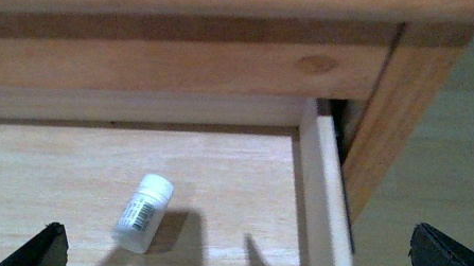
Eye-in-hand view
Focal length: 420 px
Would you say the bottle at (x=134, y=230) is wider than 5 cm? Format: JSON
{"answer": false}
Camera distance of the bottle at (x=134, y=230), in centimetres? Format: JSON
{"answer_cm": 30.6}
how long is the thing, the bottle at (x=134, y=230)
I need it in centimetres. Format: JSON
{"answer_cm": 6.0}
